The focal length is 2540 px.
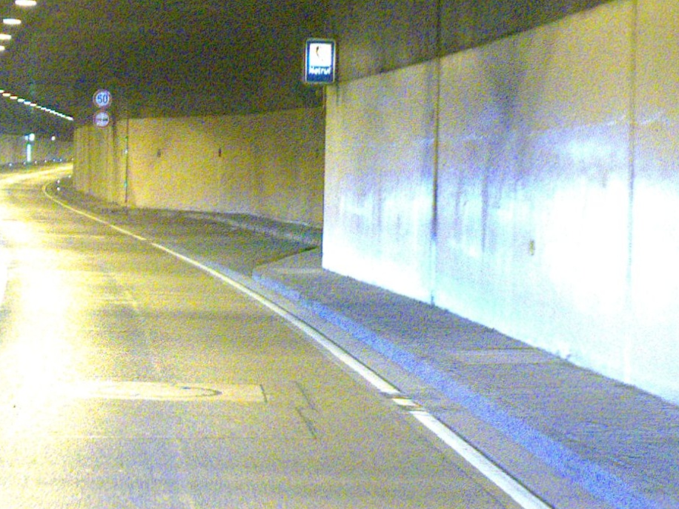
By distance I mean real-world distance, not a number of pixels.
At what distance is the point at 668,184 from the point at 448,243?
1106cm

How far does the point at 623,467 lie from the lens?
1230 cm

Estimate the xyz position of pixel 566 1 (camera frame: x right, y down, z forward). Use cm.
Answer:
(182, -202, 2044)

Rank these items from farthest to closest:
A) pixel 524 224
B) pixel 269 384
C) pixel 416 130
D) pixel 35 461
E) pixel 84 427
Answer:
pixel 416 130, pixel 524 224, pixel 269 384, pixel 84 427, pixel 35 461

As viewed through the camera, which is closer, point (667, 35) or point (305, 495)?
point (305, 495)

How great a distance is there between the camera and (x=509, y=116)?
23.5 metres

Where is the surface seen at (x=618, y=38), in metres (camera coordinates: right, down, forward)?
(1.97, -1.51, 18.00)

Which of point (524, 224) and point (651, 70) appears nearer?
point (651, 70)

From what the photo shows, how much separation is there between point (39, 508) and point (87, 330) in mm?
11528

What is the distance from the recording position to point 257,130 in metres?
67.0

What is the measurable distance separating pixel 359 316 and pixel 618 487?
539 inches

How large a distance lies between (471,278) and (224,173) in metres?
43.9

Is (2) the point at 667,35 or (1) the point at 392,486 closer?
(1) the point at 392,486

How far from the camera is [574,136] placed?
19987 mm

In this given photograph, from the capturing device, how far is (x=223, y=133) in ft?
228

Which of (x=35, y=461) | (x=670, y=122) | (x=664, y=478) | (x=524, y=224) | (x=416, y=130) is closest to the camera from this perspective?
(x=664, y=478)

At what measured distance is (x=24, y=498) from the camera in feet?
38.1

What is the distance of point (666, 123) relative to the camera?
16.5m

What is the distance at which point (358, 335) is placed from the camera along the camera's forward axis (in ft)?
76.0

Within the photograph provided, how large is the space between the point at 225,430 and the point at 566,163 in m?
6.37

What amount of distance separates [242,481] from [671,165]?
16.4 feet

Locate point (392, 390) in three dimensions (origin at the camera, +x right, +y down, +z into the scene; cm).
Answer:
(36, 93, 1761)

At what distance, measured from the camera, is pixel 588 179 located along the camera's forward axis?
19384 mm
